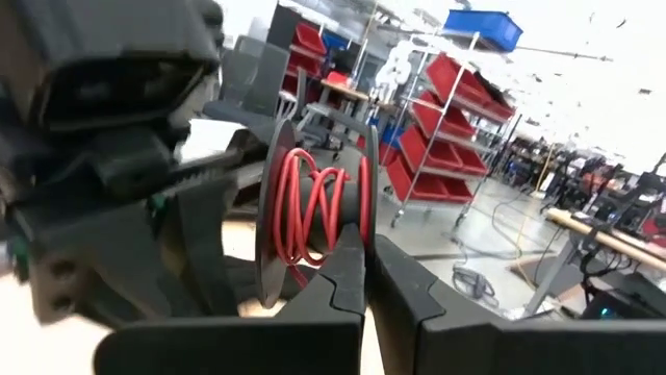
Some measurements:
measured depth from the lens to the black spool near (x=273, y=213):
0.11 meters
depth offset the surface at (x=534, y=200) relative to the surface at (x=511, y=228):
1.23 meters
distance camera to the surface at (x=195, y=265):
0.13 meters
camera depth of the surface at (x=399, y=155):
3.23 meters
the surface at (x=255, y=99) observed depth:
2.84 meters
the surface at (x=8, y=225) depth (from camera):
0.11 meters
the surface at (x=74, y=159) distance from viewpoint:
0.11 meters
